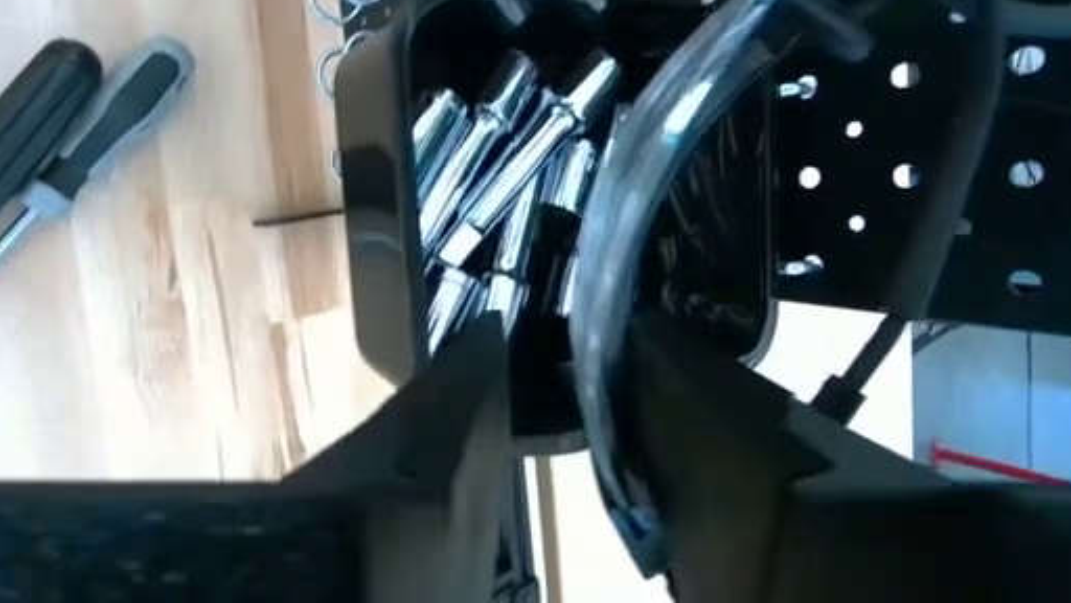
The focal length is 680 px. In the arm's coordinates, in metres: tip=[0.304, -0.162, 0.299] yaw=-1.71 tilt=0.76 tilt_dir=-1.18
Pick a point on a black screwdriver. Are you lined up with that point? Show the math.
Black screwdriver: pixel (19, 132)
Going straight down, the gripper lands at: (412, 313)
Error right in the picture ~ -0.059 m
Error up in the picture ~ 0.058 m
Picture right, in the arm's axes = (cos(yaw), sin(yaw)) = (cos(-1.71), sin(-1.71)) = (-0.139, -0.990)
Picture up, in the arm's axes = (-sin(yaw), cos(yaw)) = (0.990, -0.139)
Move = error right * picture right + error up * picture up = -0.059 * (-0.139, -0.990) + 0.058 * (0.990, -0.139) = (0.066, 0.050) m
New position = tip + move = (0.304, -0.162) + (0.066, 0.050) = (0.370, -0.112) m
Length of the move = sqrt(0.066**2 + 0.050**2) = 0.083 m
Lined up (within 0.02 m)? 0.083 >= 0.02, so no
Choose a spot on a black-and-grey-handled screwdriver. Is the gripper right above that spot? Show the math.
Black-and-grey-handled screwdriver: pixel (139, 93)
Going straight down, the gripper lands at: (412, 313)
Error right in the picture ~ -0.013 m
Error up in the picture ~ 0.081 m
Picture right, in the arm's axes = (cos(yaw), sin(yaw)) = (cos(-1.71), sin(-1.71)) = (-0.139, -0.990)
Picture up, in the arm's axes = (-sin(yaw), cos(yaw)) = (0.990, -0.139)
Move = error right * picture right + error up * picture up = -0.013 * (-0.139, -0.990) + 0.081 * (0.990, -0.139) = (0.082, 0.002) m
New position = tip + move = (0.304, -0.162) + (0.082, 0.002) = (0.386, -0.160) m
Length of the move = sqrt(0.082**2 + 0.002**2) = 0.082 m
Lined up (within 0.02 m)? 0.082 >= 0.02, so no
